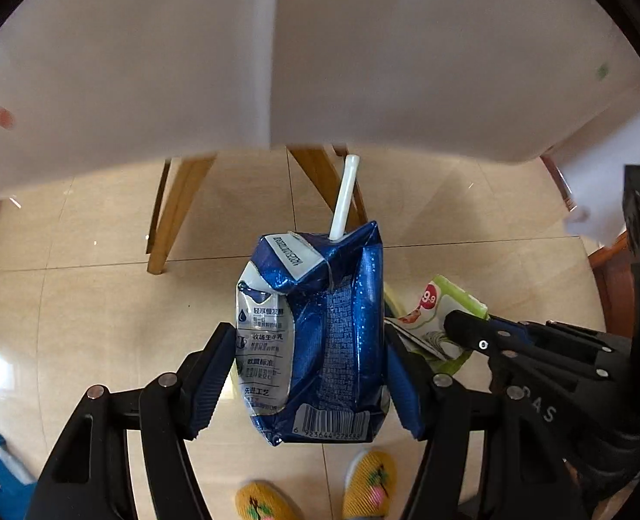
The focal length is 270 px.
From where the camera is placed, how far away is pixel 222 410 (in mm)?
501

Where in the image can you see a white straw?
(344,196)

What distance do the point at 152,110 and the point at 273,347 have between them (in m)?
0.13

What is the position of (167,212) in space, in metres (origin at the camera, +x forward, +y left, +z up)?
(0.430, 0.282, 0.089)

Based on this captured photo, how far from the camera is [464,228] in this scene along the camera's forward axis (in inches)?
32.99

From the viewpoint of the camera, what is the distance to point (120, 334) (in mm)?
534

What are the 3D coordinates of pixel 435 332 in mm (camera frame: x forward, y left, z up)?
(150, -72, -44)

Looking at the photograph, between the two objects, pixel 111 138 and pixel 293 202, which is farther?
pixel 293 202

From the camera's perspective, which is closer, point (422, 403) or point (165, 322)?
point (422, 403)

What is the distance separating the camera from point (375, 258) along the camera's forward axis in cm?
11.1

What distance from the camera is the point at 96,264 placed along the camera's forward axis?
1.955 ft

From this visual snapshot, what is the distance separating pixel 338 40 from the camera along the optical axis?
0.287 feet

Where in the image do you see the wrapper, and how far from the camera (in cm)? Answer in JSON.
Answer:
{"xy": [439, 312], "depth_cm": 15.3}

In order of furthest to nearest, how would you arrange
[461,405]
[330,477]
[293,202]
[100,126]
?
[293,202], [330,477], [100,126], [461,405]

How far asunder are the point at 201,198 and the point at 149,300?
1.120 feet

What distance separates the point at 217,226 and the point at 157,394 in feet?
2.30

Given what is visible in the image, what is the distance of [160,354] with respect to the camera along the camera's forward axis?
21.11 inches

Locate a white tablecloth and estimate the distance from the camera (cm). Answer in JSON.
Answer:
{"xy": [271, 70], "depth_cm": 10.0}

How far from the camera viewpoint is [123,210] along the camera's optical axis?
0.69 metres

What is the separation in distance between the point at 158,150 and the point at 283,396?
0.502 ft
